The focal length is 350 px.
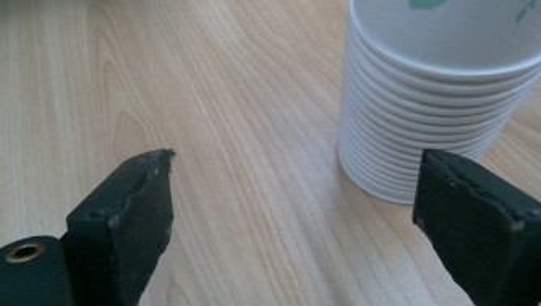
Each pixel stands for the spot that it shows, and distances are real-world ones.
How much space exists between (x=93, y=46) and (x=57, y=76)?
0.039 metres

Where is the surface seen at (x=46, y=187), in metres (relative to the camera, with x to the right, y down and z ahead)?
(-0.141, 0.021, 0.218)

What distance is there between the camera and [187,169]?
0.699 feet

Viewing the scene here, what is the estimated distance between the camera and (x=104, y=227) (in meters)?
0.063

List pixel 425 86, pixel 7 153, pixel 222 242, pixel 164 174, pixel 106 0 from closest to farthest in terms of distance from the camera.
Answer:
pixel 164 174, pixel 425 86, pixel 222 242, pixel 7 153, pixel 106 0

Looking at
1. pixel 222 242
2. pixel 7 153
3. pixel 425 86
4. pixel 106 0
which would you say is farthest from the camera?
pixel 106 0

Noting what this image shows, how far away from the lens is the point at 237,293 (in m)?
0.171

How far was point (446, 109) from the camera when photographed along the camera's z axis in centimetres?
12.2

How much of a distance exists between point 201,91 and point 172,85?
25 mm

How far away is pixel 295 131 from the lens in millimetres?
219

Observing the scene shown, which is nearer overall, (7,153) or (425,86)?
(425,86)

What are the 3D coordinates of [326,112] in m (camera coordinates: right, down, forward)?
(0.035, -0.026, 0.224)

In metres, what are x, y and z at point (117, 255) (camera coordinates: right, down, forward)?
(-0.029, 0.019, 0.065)

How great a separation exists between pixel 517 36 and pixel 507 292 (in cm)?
7.0

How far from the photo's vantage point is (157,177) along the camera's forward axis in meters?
0.087

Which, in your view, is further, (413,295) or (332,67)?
(332,67)

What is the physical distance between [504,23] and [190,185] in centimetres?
16.6

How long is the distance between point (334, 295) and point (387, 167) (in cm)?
6.5

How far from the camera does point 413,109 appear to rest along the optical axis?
0.126 metres

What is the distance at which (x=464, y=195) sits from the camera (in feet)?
0.255

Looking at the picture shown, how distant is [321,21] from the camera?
0.272 meters

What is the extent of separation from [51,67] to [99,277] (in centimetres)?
27.6

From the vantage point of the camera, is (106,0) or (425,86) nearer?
(425,86)
